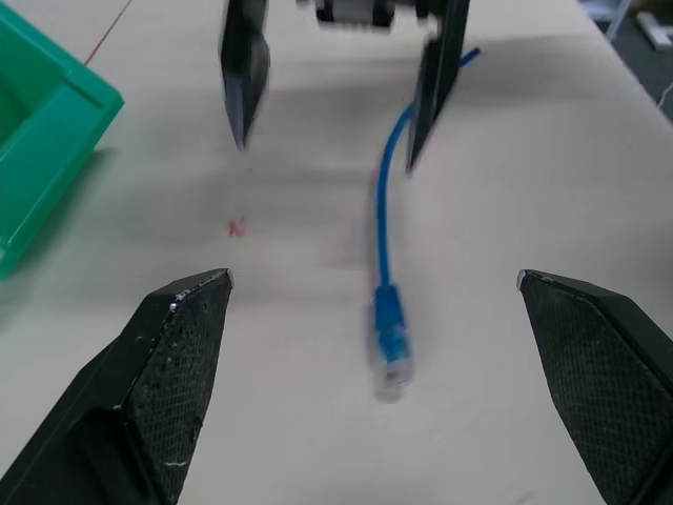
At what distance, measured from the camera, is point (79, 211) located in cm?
21.5

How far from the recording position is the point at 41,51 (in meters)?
0.196

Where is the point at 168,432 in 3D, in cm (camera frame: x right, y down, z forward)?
(-2.7, 2.9, 6.6)

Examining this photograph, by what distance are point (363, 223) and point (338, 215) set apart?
0.045 feet

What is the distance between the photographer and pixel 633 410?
0.207ft

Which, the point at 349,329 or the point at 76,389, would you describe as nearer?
the point at 76,389

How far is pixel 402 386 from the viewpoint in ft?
0.516

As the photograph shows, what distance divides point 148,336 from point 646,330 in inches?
3.13

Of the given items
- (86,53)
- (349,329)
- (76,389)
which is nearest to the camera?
(76,389)

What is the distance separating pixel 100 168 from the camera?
0.232 metres

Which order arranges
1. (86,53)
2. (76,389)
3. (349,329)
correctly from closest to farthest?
1. (76,389)
2. (349,329)
3. (86,53)

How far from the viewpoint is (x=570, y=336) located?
0.262 ft

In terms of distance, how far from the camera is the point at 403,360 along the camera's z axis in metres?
0.162

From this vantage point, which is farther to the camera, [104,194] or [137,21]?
[137,21]

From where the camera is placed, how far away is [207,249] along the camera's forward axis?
0.199 m

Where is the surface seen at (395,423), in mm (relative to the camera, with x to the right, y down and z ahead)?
(21, 61, 148)

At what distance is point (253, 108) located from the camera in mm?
183

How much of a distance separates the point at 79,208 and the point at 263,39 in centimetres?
12.9

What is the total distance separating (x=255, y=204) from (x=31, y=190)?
0.099m

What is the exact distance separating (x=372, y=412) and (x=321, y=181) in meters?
0.122

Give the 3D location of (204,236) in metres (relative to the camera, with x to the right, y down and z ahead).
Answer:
(-0.065, -0.008, 0.204)

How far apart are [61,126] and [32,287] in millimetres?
78
